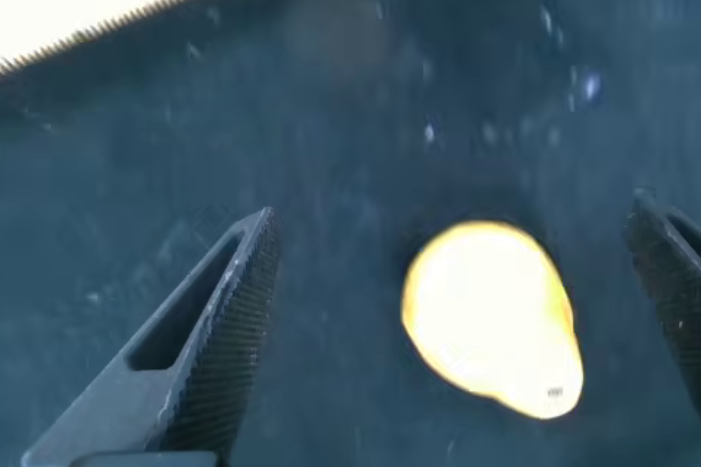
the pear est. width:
7 centimetres
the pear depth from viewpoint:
16 centimetres
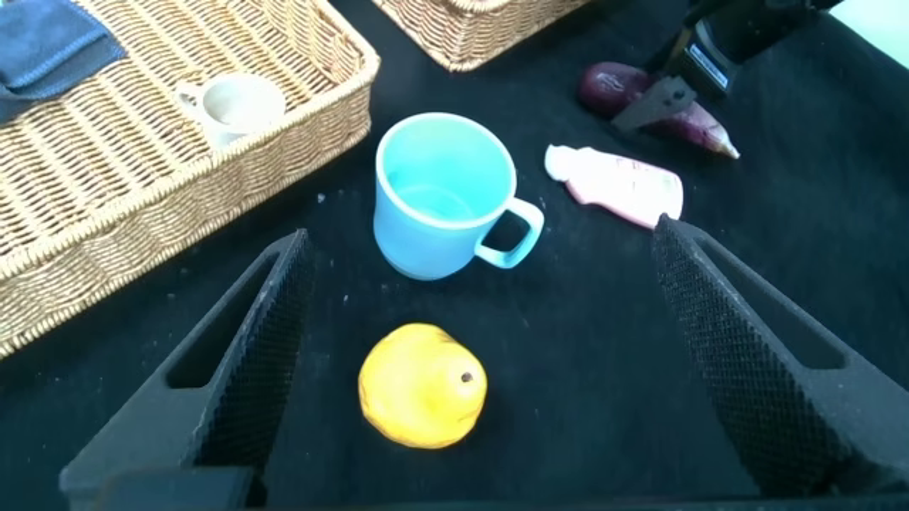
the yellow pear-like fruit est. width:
7 centimetres
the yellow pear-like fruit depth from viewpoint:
23 centimetres
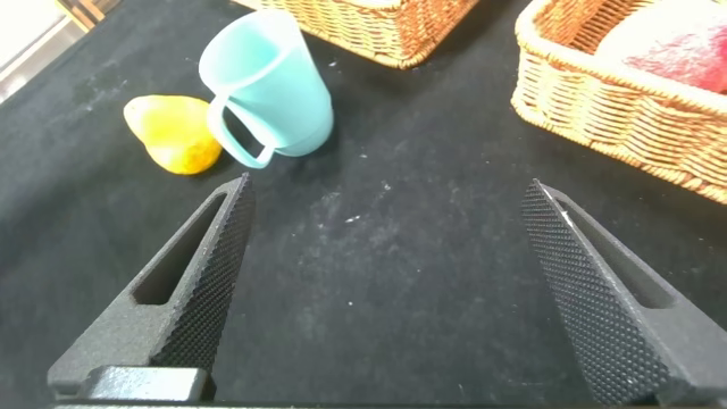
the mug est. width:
9 centimetres
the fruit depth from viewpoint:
32 centimetres
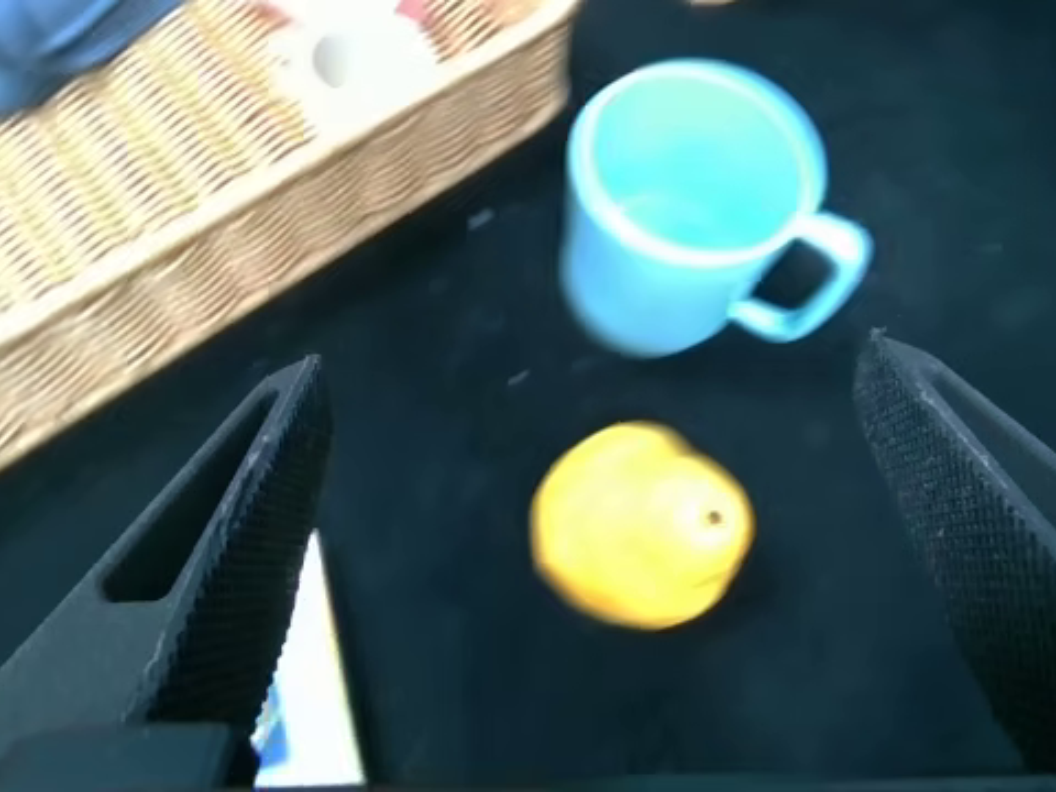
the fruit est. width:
7 centimetres
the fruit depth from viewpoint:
22 centimetres
